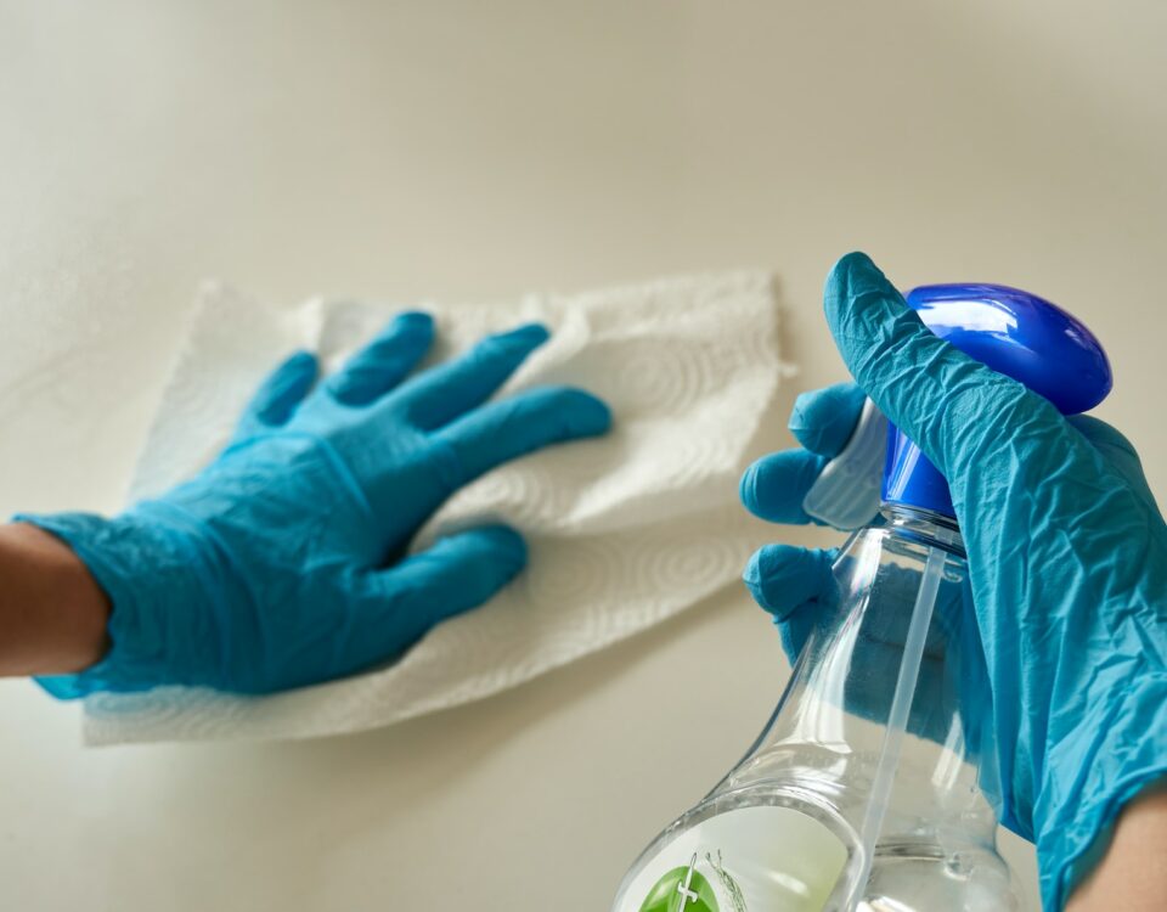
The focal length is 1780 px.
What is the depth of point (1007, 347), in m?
0.429
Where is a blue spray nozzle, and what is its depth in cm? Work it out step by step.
Location: (1004, 350)
Edge pixels: (883, 484), (1058, 307)
Span in pixels = sqrt((1058 - 883)^2 + (484 - 307)^2) = 249 px
Physical span: about 6.0 cm
Depth = focal length * physical span / span in pixels = 1780 * 6.0 / 249 = 42.9 cm
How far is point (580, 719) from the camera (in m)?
0.569
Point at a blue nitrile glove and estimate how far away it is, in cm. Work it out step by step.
Location: (320, 522)
Edge pixels: (48, 687), (578, 390)
Span in pixels = sqrt((578 - 48)^2 + (687 - 390)^2) = 608 px
Physical span: about 19.9 cm
Depth = focal length * physical span / span in pixels = 1780 * 19.9 / 608 = 58.3 cm
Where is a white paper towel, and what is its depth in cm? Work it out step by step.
Location: (561, 501)
Edge pixels: (89, 701), (784, 370)
Span in pixels = sqrt((784 - 89)^2 + (701 - 370)^2) = 770 px
Physical span: about 26.1 cm
Depth = focal length * physical span / span in pixels = 1780 * 26.1 / 770 = 60.3 cm
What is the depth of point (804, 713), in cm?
44.7
